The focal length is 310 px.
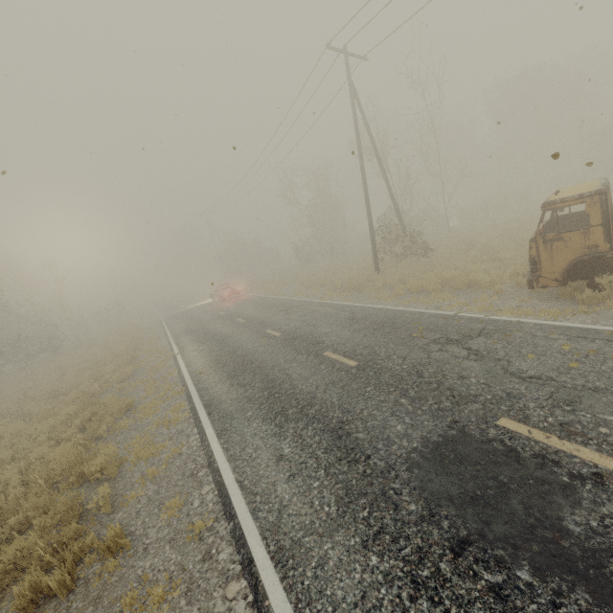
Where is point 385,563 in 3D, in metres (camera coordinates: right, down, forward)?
(0.83, 2.69, 3.21)

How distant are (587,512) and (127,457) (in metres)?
8.32

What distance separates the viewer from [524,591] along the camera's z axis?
2637 millimetres

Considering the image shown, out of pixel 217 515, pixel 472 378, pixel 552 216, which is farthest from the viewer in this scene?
pixel 552 216

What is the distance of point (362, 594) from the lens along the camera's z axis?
9.95 feet

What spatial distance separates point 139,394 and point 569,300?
45.8 feet

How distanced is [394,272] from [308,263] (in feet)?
62.2

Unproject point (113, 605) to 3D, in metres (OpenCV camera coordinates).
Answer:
(-2.49, 3.86, 3.95)

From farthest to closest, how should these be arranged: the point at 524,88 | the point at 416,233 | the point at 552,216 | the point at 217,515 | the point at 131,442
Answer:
the point at 524,88 > the point at 416,233 > the point at 552,216 > the point at 131,442 > the point at 217,515

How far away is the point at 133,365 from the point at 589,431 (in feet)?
54.2

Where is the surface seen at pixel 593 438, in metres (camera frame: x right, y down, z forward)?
(3.50, 1.61, 3.74)

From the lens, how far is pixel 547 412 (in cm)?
434

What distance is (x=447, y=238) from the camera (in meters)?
21.2

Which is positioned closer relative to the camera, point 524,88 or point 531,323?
point 531,323

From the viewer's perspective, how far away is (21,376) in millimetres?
21922

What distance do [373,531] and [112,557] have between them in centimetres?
408

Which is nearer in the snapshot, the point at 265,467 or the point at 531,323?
the point at 265,467

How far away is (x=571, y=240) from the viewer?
295 inches

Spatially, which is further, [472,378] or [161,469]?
[161,469]

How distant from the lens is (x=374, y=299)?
13711 mm

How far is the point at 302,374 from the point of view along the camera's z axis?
8008 mm
